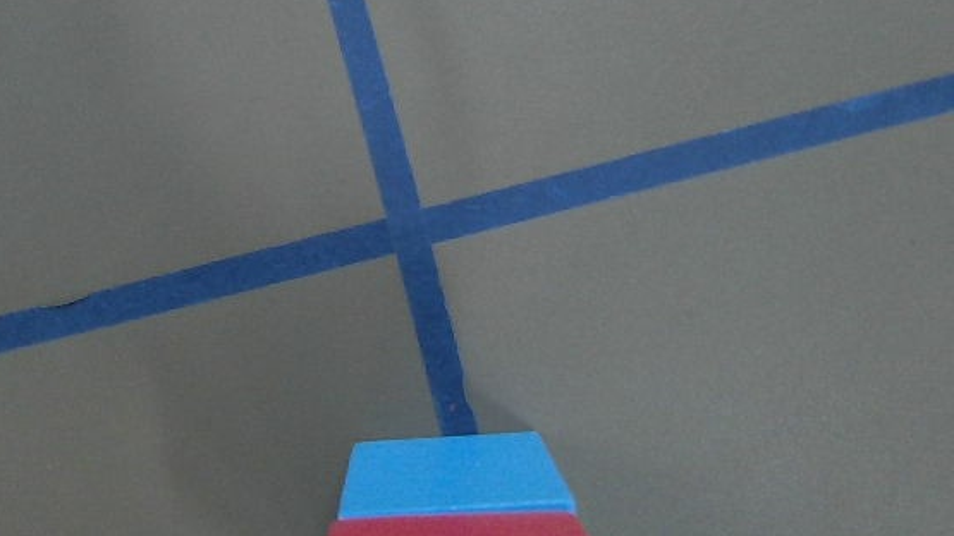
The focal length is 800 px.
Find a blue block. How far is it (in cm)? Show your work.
Location: (470, 473)
Opposite edges: (348, 477), (558, 472)
Span in pixels = √((558 − 348)² + (477 − 472)²) = 210 px
Actual span ≈ 4.8 cm
Distance from the camera = focal length × actual span / span in pixels = 800 × 4.8 / 210 = 18.3 cm
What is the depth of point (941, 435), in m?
0.212
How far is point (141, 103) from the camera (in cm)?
21.9
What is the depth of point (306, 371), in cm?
21.7
